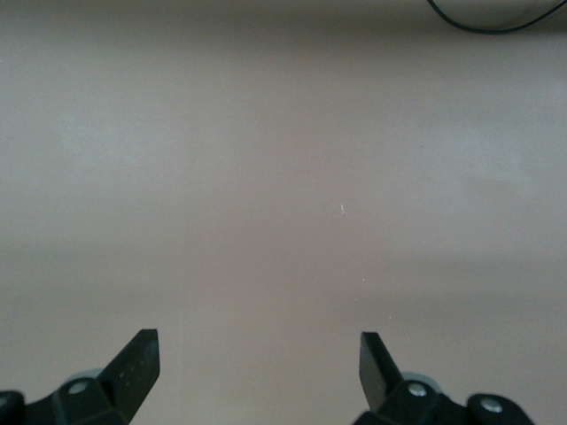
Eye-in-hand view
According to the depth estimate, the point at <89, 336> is 58 centimetres from the camera.
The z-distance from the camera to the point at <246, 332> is 58 centimetres.
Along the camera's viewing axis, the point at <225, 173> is 56 centimetres out.
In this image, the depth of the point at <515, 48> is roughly 55 centimetres.
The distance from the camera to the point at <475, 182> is 56 centimetres.
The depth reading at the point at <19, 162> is 55 centimetres.
